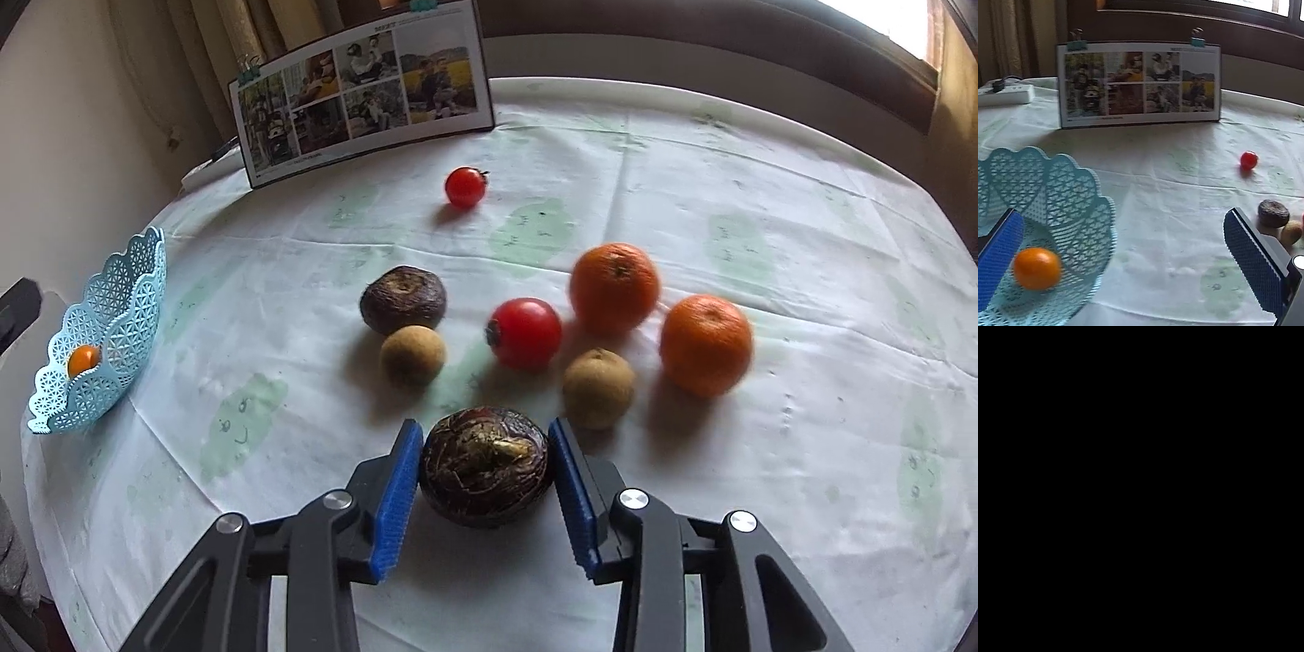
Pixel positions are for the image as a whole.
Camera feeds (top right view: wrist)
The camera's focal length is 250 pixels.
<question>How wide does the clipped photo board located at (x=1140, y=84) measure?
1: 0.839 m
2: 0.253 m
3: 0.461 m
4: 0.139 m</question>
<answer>4</answer>
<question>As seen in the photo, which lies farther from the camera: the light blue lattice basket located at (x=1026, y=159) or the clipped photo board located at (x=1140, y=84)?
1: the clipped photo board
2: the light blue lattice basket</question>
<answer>1</answer>
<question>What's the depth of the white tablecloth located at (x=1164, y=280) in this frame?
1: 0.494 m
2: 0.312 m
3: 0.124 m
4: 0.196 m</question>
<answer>4</answer>
